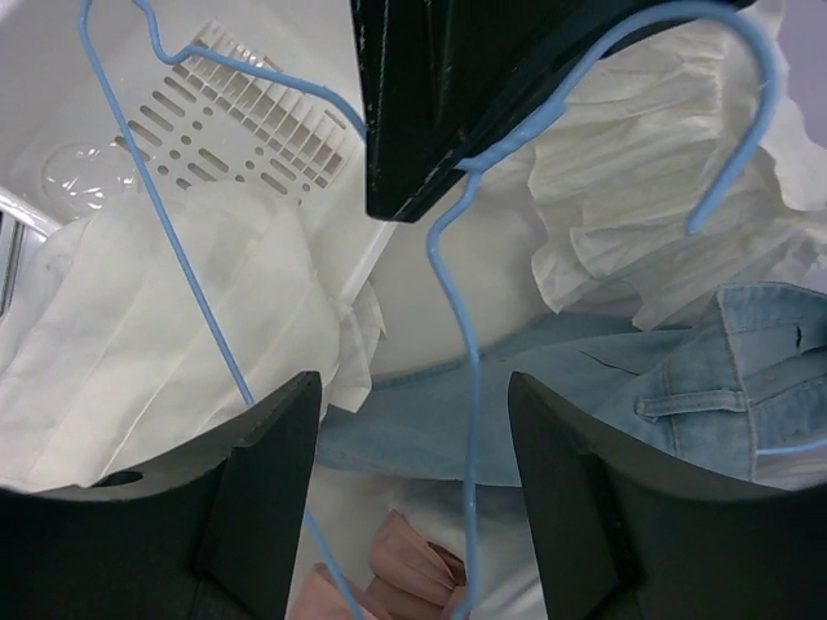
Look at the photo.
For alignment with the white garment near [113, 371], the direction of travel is left.
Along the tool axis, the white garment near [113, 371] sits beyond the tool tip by 4 in.
